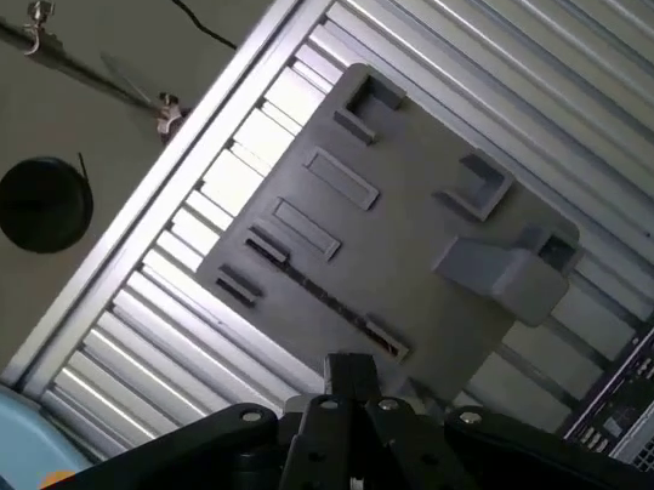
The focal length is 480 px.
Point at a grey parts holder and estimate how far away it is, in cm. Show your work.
Pixel: (334, 249)
Opposite edges: (274, 167), (501, 338)
Span in the image = √((501 - 274)² + (338 - 167)²) = 284 px
Actual span ≈ 21.6 cm
Depth = focal length · actual span / span in the image = 480 · 21.6 / 284 = 36.5 cm
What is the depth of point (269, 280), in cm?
36.2
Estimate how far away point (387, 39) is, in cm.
36.7
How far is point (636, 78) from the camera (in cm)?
35.8
